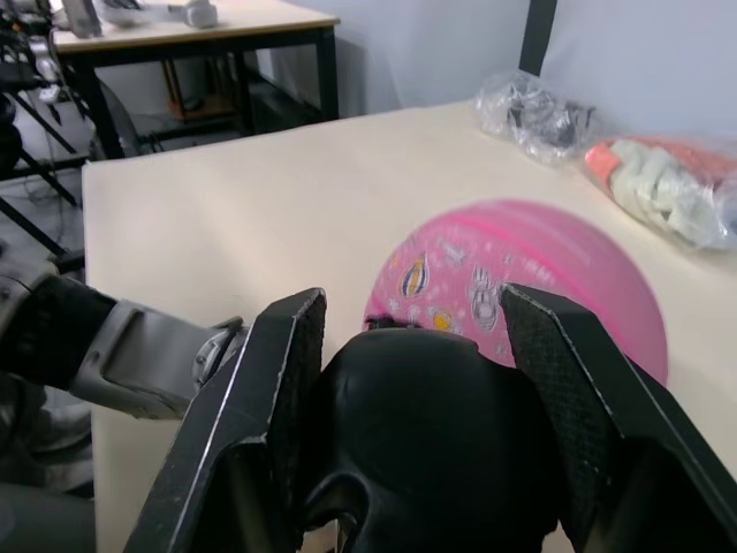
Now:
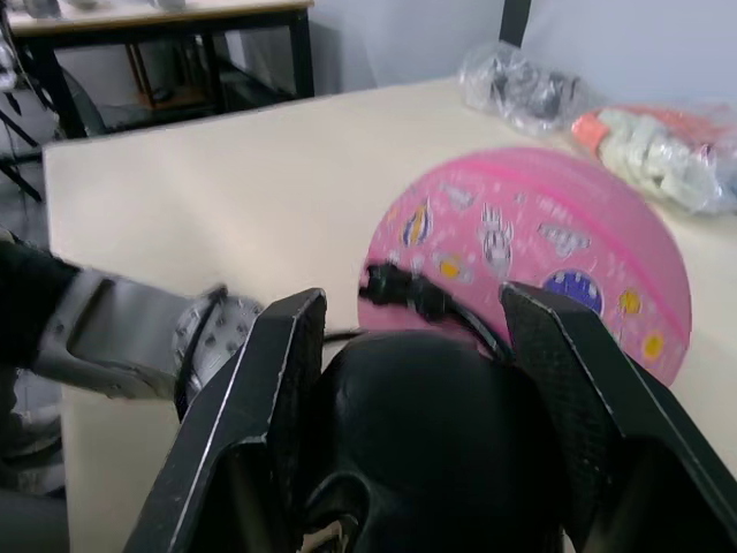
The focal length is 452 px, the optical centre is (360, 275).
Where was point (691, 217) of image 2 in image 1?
[697, 252]
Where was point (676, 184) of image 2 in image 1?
[682, 220]
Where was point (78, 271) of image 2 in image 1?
[114, 304]
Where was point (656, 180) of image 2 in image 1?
[664, 214]
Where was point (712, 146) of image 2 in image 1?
[719, 184]
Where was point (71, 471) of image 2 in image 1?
[100, 480]
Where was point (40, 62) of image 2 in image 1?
[81, 79]
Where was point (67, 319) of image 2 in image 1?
[102, 348]
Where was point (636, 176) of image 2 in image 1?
[644, 209]
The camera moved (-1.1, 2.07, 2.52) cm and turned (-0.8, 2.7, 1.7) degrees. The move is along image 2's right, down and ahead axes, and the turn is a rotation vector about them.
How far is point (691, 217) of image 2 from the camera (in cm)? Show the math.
Same point in image 1: (697, 252)
Lens distortion: too large to triangulate
Depth ≈ 49.2 cm
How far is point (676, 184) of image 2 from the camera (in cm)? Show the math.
Same point in image 1: (682, 220)
Lens distortion: too large to triangulate
Depth ≈ 49.0 cm
